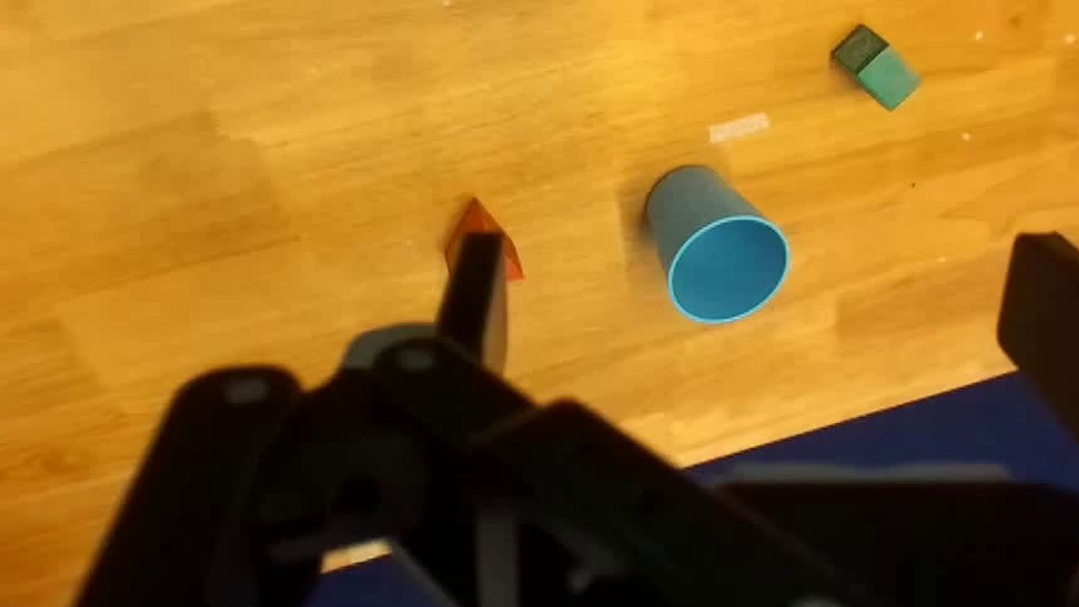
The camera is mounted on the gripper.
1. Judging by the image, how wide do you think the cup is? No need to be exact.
Around 0.10 m
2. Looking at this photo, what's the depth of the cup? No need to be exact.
Around 0.58 m
